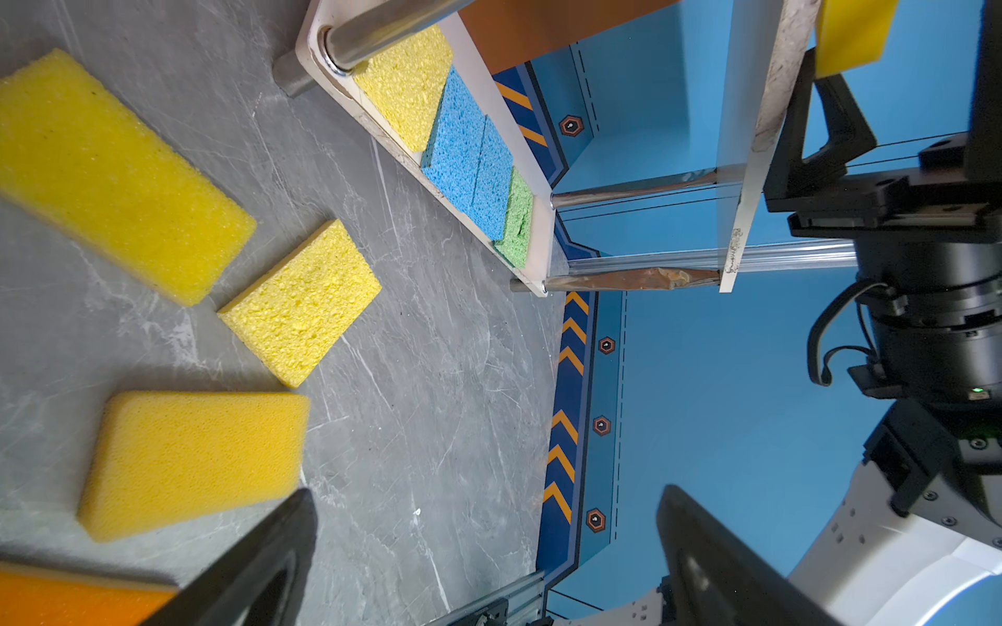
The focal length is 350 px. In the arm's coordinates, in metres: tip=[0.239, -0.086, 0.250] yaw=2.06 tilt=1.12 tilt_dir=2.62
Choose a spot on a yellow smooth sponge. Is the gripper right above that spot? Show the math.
Yellow smooth sponge: pixel (193, 455)
Going straight down, the gripper lands at: (149, 411)
Gap right in the image ≈ 0.021 m
Gap up in the image ≈ -0.029 m
Image right, in the arm's axes = (cos(yaw), sin(yaw)) = (cos(2.06), sin(2.06)) = (-0.470, 0.883)
Image up, in the arm's axes = (-sin(yaw), cos(yaw)) = (-0.883, -0.470)
Move = gap right × image right + gap up × image up = 0.021 × (-0.470, 0.883) + (-0.029) × (-0.883, -0.470) = (0.016, 0.032) m
Goal = tip + move = (0.239, -0.086) + (0.016, 0.032) = (0.255, -0.054) m
Distance to move = √(0.016² + 0.032²) = 0.036 m
Lined up (within 0.02 m)? 0.036 ≥ 0.02, so no
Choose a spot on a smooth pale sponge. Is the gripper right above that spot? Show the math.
Smooth pale sponge: pixel (402, 79)
Going straight down, the gripper lands at: (149, 411)
Gap right in the image ≈ 0.136 m
Gap up in the image ≈ 0.239 m
Image right, in the arm's axes = (cos(yaw), sin(yaw)) = (cos(2.06), sin(2.06)) = (-0.470, 0.883)
Image up, in the arm's axes = (-sin(yaw), cos(yaw)) = (-0.883, -0.470)
Move = gap right × image right + gap up × image up = 0.136 × (-0.470, 0.883) + 0.239 × (-0.883, -0.470) = (-0.275, 0.008) m
Goal = tip + move = (0.239, -0.086) + (-0.275, 0.008) = (-0.036, -0.078) m
Distance to move = √((-0.275)² + 0.008²) = 0.275 m
Lined up (within 0.02 m)? 0.275 ≥ 0.02, so no
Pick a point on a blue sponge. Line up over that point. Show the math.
Blue sponge: pixel (492, 188)
Going straight down, the gripper lands at: (149, 411)
Gap right in the image ≈ 0.295 m
Gap up in the image ≈ 0.202 m
Image right, in the arm's axes = (cos(yaw), sin(yaw)) = (cos(2.06), sin(2.06)) = (-0.470, 0.883)
Image up, in the arm's axes = (-sin(yaw), cos(yaw)) = (-0.883, -0.470)
Move = gap right × image right + gap up × image up = 0.295 × (-0.470, 0.883) + 0.202 × (-0.883, -0.470) = (-0.317, 0.166) m
Goal = tip + move = (0.239, -0.086) + (-0.317, 0.166) = (-0.078, 0.080) m
Distance to move = √((-0.317)² + 0.166²) = 0.358 m
Lined up to begin with (within 0.02 m)? 0.358 ≥ 0.02, so no
